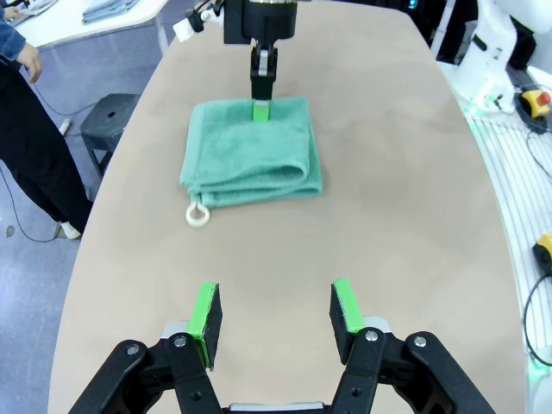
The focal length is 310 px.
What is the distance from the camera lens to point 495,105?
0.657 m

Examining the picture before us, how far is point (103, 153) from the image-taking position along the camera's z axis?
1.374m

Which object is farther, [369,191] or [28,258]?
[28,258]

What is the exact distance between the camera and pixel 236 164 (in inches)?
15.24

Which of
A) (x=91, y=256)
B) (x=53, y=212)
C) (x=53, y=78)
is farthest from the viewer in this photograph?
(x=53, y=78)

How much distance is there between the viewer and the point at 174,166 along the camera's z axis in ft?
1.404

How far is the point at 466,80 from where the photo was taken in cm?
68.1

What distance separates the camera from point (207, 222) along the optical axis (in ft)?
1.257

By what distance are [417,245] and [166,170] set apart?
0.355 metres

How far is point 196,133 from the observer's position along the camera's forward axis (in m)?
0.424

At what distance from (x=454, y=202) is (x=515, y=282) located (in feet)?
0.485

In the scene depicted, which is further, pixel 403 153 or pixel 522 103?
pixel 522 103

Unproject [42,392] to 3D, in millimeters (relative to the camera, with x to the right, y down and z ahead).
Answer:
(-1052, 815, 957)

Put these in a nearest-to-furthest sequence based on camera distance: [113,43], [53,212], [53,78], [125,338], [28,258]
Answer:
[125,338], [53,212], [28,258], [53,78], [113,43]

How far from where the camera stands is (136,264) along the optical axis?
355 millimetres

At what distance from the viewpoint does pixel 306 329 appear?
1.044ft

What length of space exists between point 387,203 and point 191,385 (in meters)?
0.369

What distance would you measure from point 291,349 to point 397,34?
717 mm

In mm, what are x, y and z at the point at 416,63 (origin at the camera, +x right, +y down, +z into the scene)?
(300, -318, 568)

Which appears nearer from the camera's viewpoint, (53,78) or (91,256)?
(91,256)

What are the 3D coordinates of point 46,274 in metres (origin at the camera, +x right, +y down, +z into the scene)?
(-1.136, 0.307, 1.241)

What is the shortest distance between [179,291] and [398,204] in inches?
11.65

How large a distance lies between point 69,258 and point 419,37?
5.399 feet
